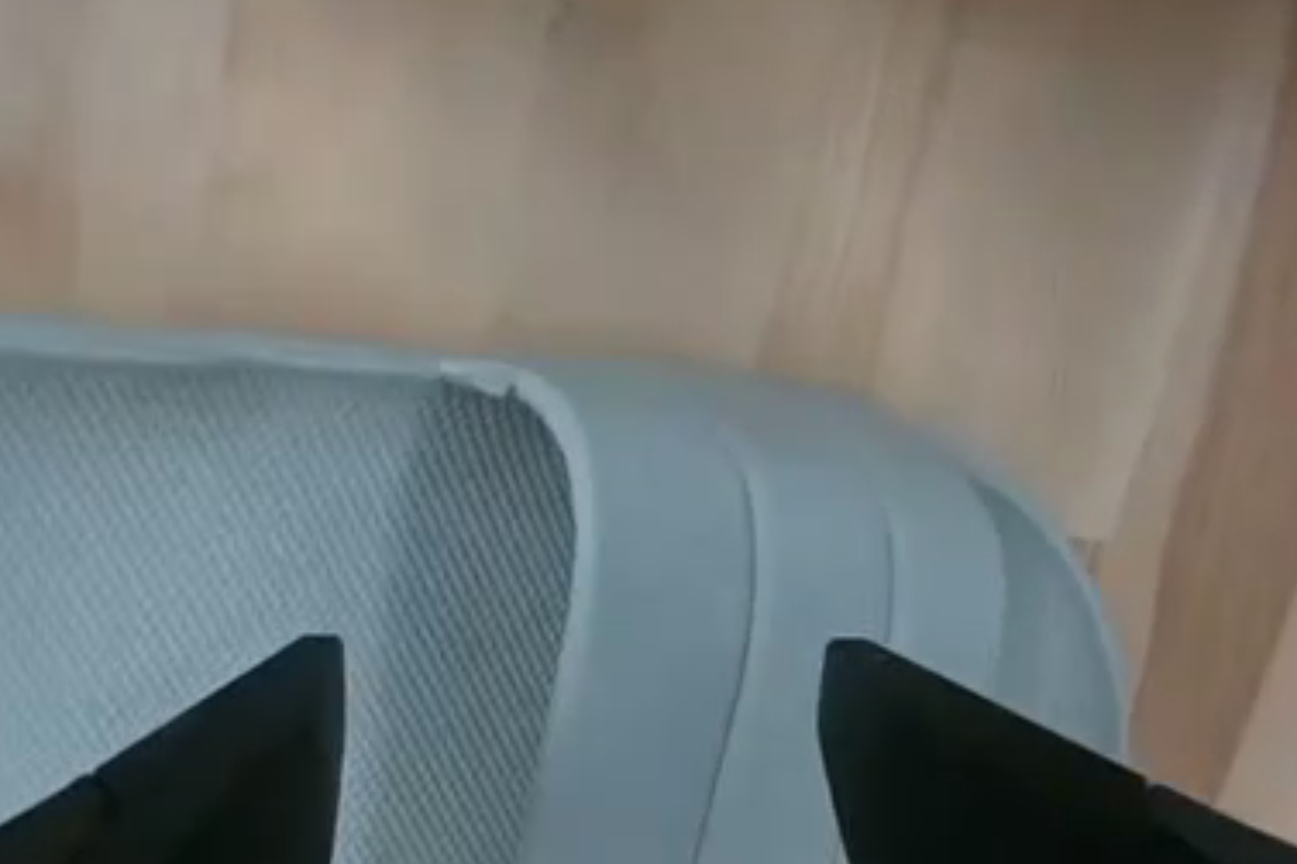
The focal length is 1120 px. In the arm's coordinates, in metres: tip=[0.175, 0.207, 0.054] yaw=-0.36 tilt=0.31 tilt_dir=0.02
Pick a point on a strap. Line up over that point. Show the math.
Strap: pixel (720, 666)
Going straight down, the gripper lands at: (560, 647)
Gap right in the image ~ 0.020 m
Gap up in the image ~ -0.004 m
Image right, in the arm's axes = (cos(yaw), sin(yaw)) = (cos(-0.36), sin(-0.36)) = (0.936, -0.352)
Image up, in the arm's axes = (-sin(yaw), cos(yaw)) = (0.352, 0.936)
Move = gap right * image right + gap up * image up = 0.020 * (0.936, -0.352) + (-0.004) * (0.352, 0.936) = (0.017, -0.011) m
Goal = tip + move = (0.175, 0.207) + (0.017, -0.011) = (0.192, 0.196) m
Distance to move = sqrt(0.017**2 + (-0.011)**2) = 0.02025 m
Lined up already (within 0.02 m)? 0.02025 >= 0.02, so no
